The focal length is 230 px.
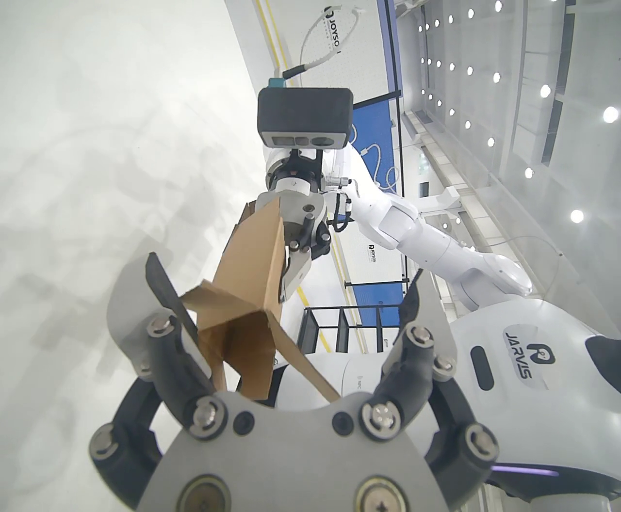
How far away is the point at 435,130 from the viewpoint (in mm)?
5606

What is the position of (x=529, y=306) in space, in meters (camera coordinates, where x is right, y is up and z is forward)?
(0.398, -0.079, 0.372)

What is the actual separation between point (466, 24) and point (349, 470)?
266.16 inches

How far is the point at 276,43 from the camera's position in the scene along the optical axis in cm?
232.2

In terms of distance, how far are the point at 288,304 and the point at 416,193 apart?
16.813 feet

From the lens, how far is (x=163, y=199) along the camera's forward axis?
301 millimetres

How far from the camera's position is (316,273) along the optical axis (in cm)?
288.4

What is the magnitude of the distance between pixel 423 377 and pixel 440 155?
22.812 ft

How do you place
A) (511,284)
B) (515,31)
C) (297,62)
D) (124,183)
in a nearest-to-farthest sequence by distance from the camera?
(124,183)
(511,284)
(297,62)
(515,31)

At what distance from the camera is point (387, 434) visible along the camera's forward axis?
0.168 ft

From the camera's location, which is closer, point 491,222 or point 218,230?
point 218,230

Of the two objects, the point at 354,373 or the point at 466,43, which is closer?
the point at 354,373

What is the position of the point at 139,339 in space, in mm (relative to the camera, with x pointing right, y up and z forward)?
(-52, -26, 75)

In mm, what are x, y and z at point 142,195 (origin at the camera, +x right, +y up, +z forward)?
(-185, 78, 273)

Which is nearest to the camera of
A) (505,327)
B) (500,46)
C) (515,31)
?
(505,327)

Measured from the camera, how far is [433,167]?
552.5 cm

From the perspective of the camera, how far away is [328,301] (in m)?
3.237

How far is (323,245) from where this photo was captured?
21.6 cm

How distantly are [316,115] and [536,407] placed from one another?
0.424 meters

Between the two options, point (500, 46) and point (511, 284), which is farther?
point (500, 46)

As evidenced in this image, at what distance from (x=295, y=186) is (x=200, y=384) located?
210 millimetres

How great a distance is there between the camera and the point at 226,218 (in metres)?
0.432

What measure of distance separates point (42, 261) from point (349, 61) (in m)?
3.027
